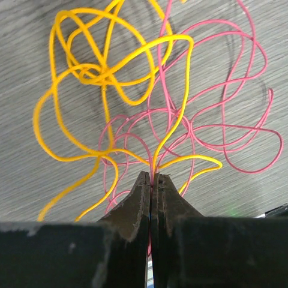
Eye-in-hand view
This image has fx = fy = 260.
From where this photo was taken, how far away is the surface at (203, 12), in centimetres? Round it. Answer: 13 centimetres
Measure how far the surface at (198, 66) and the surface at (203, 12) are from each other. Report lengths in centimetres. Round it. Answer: 3 centimetres
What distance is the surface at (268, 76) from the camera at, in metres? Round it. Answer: 0.16 metres
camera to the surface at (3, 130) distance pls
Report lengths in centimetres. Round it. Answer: 15 centimetres
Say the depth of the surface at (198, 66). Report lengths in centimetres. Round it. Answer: 15 centimetres
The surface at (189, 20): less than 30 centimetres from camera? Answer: yes
